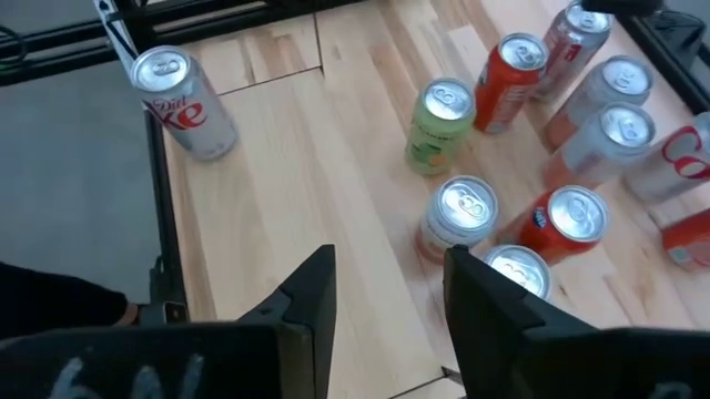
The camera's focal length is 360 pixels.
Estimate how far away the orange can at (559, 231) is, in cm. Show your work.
Physical span ≈ 5.8 cm
Endpoints: (535, 202), (578, 253)
Apparent span = √((578 - 535)² + (253 - 202)²) = 67 px
Depth = focal length × physical span / apparent span = 360 × 5.8 / 67 = 31.2 cm
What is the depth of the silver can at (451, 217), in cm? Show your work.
Physical span ≈ 6.0 cm
Endpoints: (428, 207), (488, 235)
Apparent span = √((488 - 428)² + (235 - 207)²) = 66 px
Depth = focal length × physical span / apparent span = 360 × 6.0 / 66 = 32.7 cm
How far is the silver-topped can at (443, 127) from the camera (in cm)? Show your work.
Physical span ≈ 6.0 cm
Endpoints: (412, 120), (466, 133)
Apparent span = √((466 - 412)² + (133 - 120)²) = 56 px
Depth = focal length × physical span / apparent span = 360 × 6.0 / 56 = 38.6 cm
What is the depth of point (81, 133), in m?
1.511
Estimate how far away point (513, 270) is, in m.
0.307
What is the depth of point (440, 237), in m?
0.347
